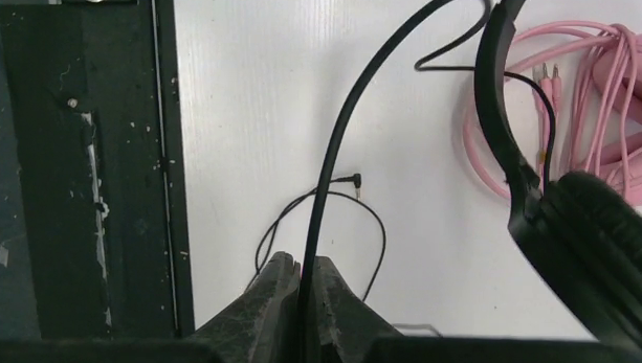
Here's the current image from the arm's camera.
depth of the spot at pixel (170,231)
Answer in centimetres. 44.4 centimetres
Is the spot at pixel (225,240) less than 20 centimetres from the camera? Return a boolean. false
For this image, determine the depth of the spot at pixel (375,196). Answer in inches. 18.2 inches
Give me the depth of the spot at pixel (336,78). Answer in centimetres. 44.3 centimetres
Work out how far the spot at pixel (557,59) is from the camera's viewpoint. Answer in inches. 18.3 inches
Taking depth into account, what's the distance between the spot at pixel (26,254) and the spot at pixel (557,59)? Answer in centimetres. 56.3 centimetres
